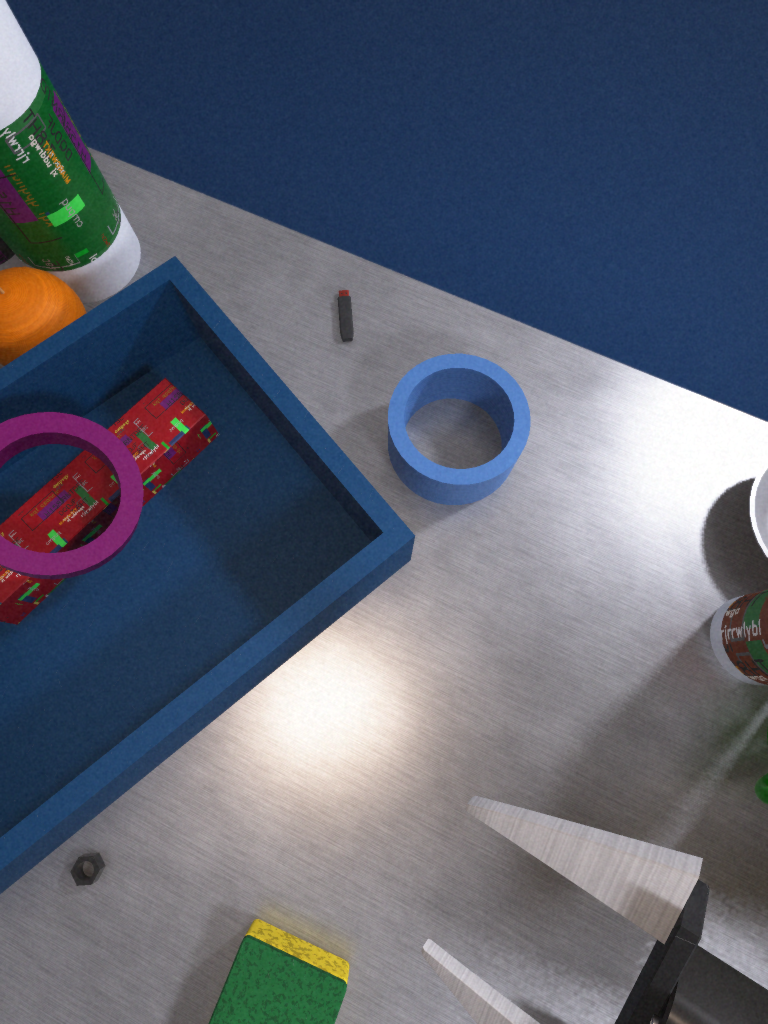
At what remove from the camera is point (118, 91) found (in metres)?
1.788

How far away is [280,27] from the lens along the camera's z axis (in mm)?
1855

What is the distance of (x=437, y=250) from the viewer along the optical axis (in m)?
1.633

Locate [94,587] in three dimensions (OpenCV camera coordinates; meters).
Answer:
(-0.206, 0.054, 0.436)

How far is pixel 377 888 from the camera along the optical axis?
1.266 feet

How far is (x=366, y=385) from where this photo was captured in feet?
1.581

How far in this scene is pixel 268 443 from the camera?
18.33 inches

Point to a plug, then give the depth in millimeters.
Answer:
(345, 316), 492 millimeters

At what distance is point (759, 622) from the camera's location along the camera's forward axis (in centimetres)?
37.2

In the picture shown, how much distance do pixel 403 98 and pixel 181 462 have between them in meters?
1.776

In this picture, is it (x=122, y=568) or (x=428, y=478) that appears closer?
(x=428, y=478)

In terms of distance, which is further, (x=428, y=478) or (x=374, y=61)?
(x=374, y=61)

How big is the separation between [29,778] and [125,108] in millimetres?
1985

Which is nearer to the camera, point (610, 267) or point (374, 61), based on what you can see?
point (610, 267)

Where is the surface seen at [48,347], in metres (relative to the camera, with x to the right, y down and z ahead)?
(-0.223, -0.110, 0.408)

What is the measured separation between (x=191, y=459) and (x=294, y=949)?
0.326m

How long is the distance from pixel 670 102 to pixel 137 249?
6.208ft

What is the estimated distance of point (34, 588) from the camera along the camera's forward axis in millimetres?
414
